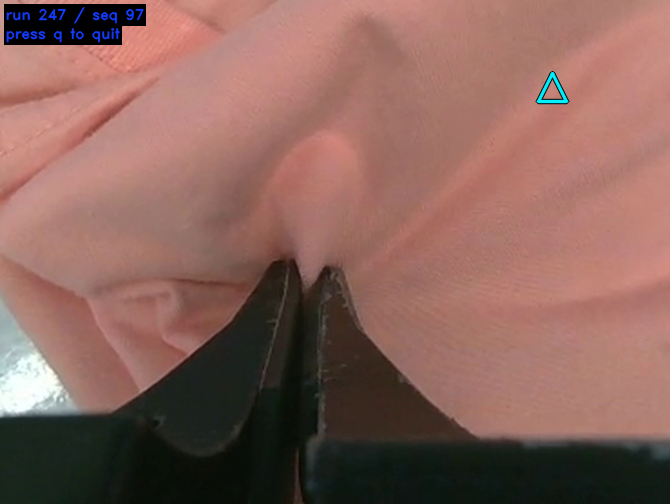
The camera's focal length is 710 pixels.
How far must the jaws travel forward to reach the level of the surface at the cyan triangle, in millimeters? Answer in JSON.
{"estimate_mm": 34}
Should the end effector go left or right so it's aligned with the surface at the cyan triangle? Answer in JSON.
{"estimate": "right"}
